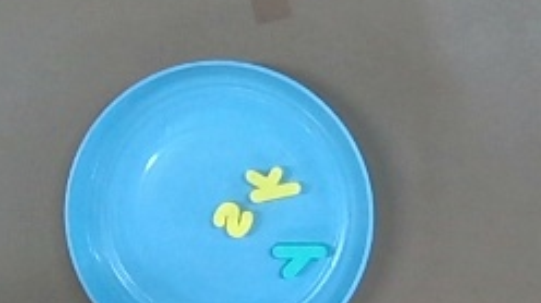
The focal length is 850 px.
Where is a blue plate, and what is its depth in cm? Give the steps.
Pixel: (206, 147)
Edge pixels: (64, 214), (371, 214)
Apparent span = 371 - 64 = 307 px
Physical span ≈ 19.6 cm
Distance = focal length · physical span / apparent span = 850 · 19.6 / 307 = 54.3 cm
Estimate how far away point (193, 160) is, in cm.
55.6
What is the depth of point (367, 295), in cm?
56.0
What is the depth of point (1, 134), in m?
0.567
